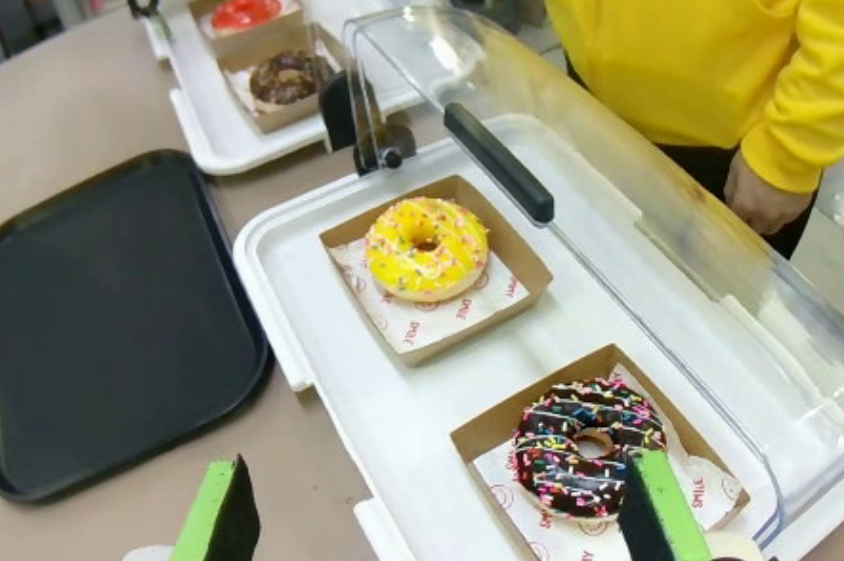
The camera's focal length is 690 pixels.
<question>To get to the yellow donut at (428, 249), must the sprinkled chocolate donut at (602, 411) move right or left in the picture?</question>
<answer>left</answer>
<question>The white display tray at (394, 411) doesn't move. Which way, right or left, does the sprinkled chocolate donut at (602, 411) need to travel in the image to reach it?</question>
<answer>left</answer>
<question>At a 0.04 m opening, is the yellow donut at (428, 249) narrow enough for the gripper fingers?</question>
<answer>no</answer>
